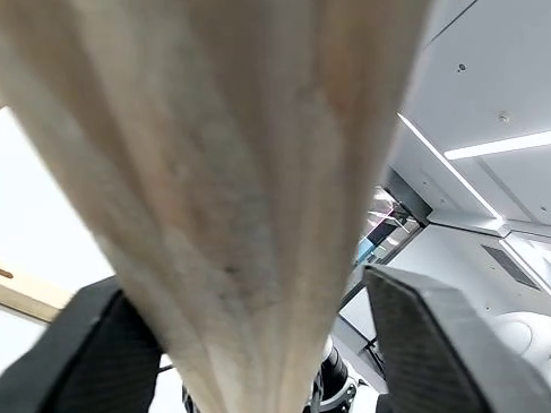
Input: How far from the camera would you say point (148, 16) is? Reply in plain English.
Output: In this image, the depth of point (148, 16) is roughly 3.7 centimetres.
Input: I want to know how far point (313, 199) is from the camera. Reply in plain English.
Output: Point (313, 199) sits 5.1 centimetres from the camera.
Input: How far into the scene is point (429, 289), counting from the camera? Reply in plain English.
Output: The camera's distance to point (429, 289) comes out to 7.1 centimetres.
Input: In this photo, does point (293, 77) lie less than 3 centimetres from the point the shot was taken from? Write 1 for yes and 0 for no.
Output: 0
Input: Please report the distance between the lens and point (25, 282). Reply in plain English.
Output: The depth of point (25, 282) is 31.4 centimetres.
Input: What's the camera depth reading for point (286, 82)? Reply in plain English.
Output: The camera is separated from point (286, 82) by 4.1 centimetres.
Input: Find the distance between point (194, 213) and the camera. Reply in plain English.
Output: The camera's distance to point (194, 213) comes out to 5.2 centimetres.
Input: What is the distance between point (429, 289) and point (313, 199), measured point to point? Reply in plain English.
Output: Point (429, 289) and point (313, 199) sit about 3.8 centimetres from each other.
